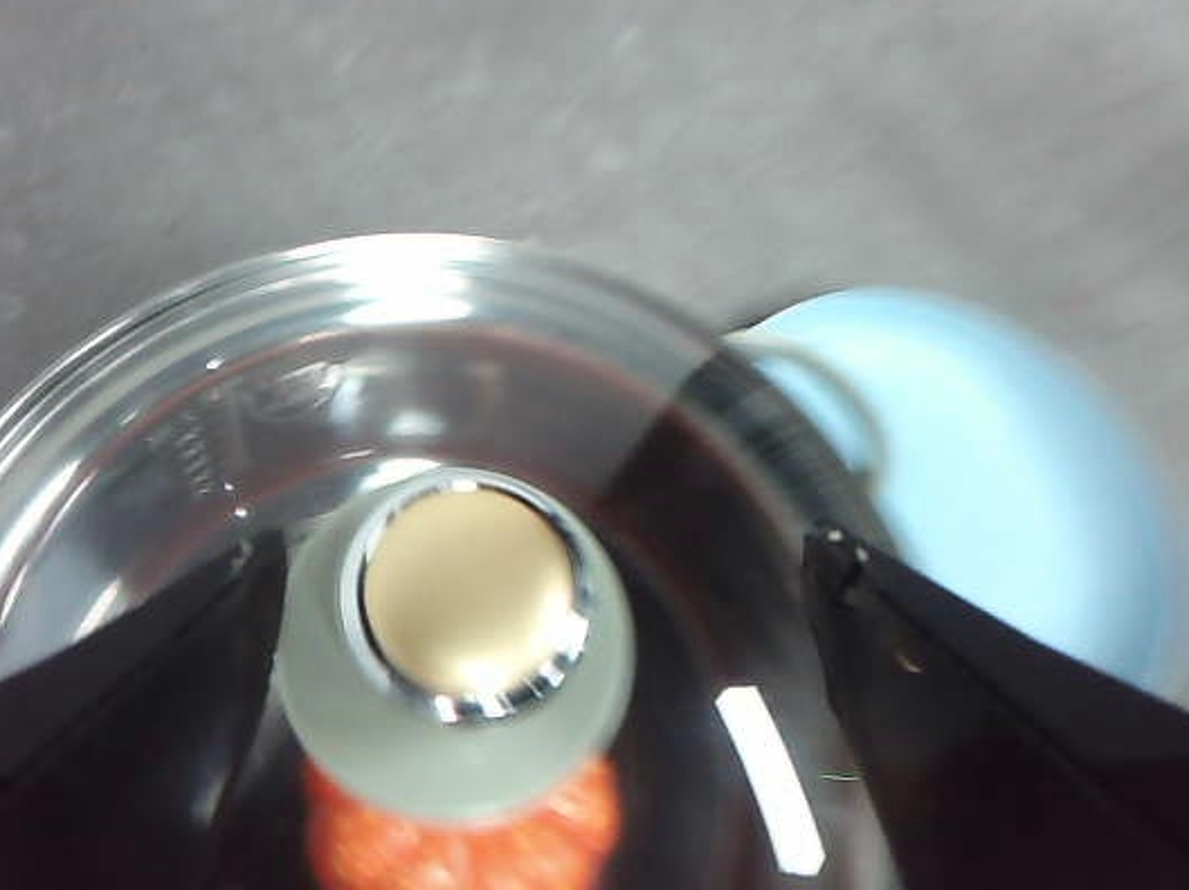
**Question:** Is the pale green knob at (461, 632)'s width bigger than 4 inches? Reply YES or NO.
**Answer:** NO

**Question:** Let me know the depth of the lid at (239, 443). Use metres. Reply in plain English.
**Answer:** From the lens, the lid at (239, 443) is about 0.269 metres away.

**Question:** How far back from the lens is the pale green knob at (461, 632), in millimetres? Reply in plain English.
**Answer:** The pale green knob at (461, 632) is at a depth of 181 millimetres.

